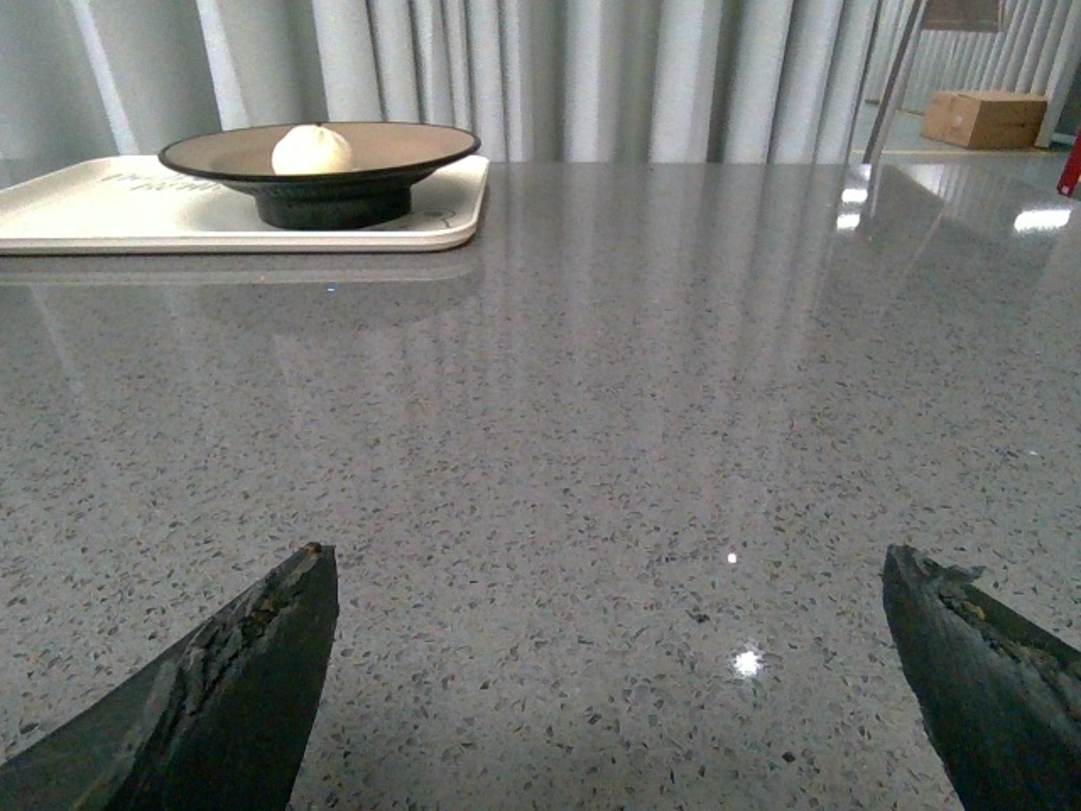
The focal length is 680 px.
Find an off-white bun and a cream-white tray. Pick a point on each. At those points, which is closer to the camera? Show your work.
Off-white bun: pixel (311, 147), depth: about 45.7 cm
Cream-white tray: pixel (102, 203), depth: about 52.9 cm
Depths: 45.7 < 52.9
Closer to the camera: off-white bun
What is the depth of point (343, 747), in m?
0.15
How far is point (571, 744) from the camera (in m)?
0.15
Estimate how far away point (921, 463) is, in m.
0.24
